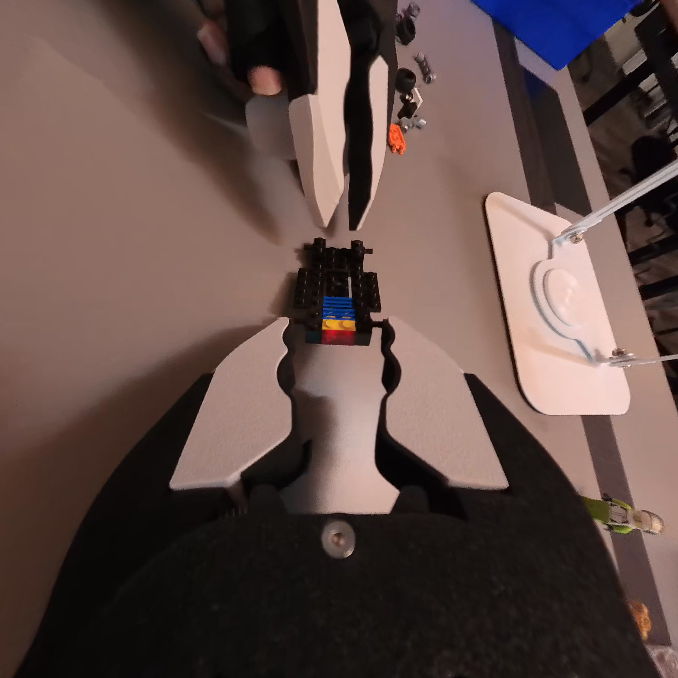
The spot at pixel x=438, y=108 appears at a camera distance of 0.303 m.
Along the camera's viewing axis, the spot at pixel x=73, y=23 is 0.166 m out.
Measured in 3D, the distance from the spot at pixel x=636, y=483 to the black Lego chassis at x=337, y=282 is 0.342 m.
The image puts the black Lego chassis at x=337, y=282 at a depth of 0.171 m.
The z-distance from the camera to the spot at pixel x=404, y=346 is 0.106 m.
From the lens, the spot at pixel x=141, y=452 is about 0.068 m away.
The distance from the camera to the spot at pixel x=636, y=483 comes out to 0.268 m.
